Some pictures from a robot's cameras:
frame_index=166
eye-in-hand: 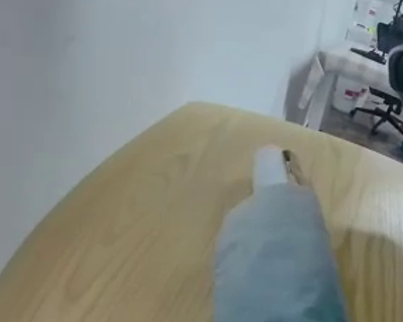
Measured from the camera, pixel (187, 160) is 25.4 centimeters away.
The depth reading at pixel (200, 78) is 38.5 centimeters.
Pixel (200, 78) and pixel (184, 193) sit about 24.3 centimeters from each other.
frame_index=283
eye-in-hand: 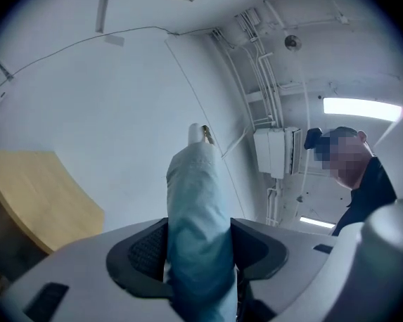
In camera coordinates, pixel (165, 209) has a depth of 98.1 centimeters.
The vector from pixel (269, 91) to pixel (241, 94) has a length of 45.5 centimeters.
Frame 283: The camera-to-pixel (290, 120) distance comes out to 148.2 centimeters.
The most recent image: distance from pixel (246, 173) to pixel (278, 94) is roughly 148.9 centimeters
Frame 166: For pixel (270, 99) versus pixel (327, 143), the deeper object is pixel (270, 99).
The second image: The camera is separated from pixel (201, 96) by 117.3 centimeters.
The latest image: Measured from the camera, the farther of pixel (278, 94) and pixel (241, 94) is pixel (241, 94).
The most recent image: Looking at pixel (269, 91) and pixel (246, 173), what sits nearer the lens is pixel (269, 91).
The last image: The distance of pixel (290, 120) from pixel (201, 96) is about 156.9 centimeters.
